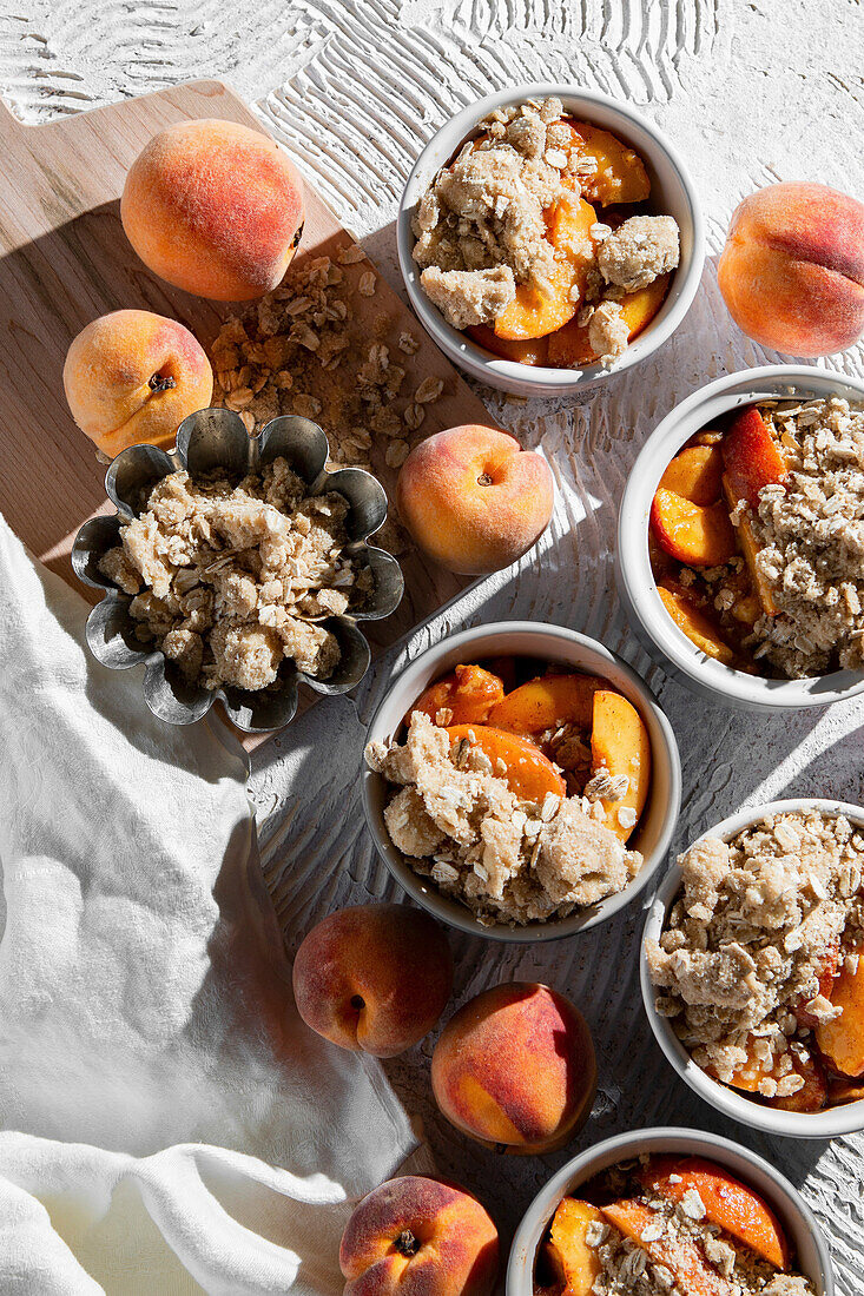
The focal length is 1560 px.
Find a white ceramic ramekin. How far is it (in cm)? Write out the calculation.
Location: (549, 652)
Edge pixels: (461, 634), (608, 917)
Span in the image = sqrt((608 - 461)^2 + (917 - 634)^2) = 319 px
Actual span ≈ 10.3 cm
Depth = focal length * actual span / span in the image = 1560 * 10.3 / 319 = 50.4 cm
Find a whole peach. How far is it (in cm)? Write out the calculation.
Location: (215, 209)
Edge pixels: (145, 145), (283, 273)
Span in the image = sqrt((283 - 145)^2 + (273 - 145)^2) = 188 px
Actual span ≈ 6.1 cm
Depth = focal length * actual span / span in the image = 1560 * 6.1 / 188 = 50.6 cm
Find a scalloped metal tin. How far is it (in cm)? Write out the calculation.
Location: (237, 458)
Edge pixels: (170, 723), (292, 415)
Span in the image = sqrt((292 - 170)^2 + (723 - 415)^2) = 331 px
Actual span ≈ 10.8 cm
Depth = focal length * actual span / span in the image = 1560 * 10.8 / 331 = 50.9 cm
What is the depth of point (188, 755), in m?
0.53
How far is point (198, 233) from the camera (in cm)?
50.3
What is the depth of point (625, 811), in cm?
49.3
